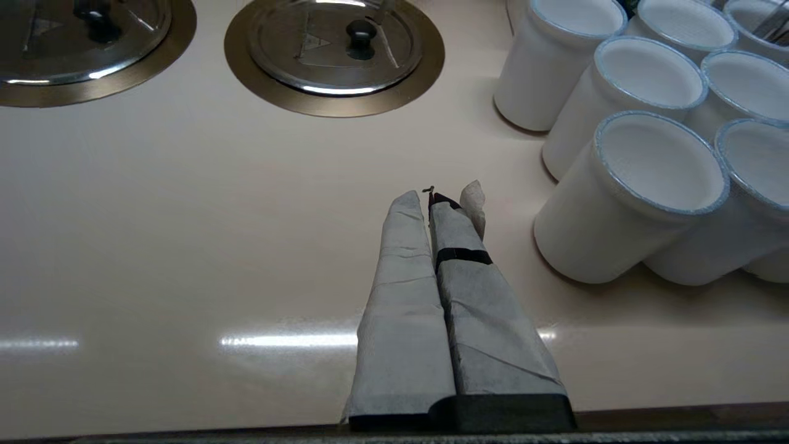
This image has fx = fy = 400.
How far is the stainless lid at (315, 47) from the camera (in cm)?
51.1
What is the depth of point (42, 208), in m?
0.36
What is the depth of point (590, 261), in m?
0.35
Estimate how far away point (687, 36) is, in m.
0.39
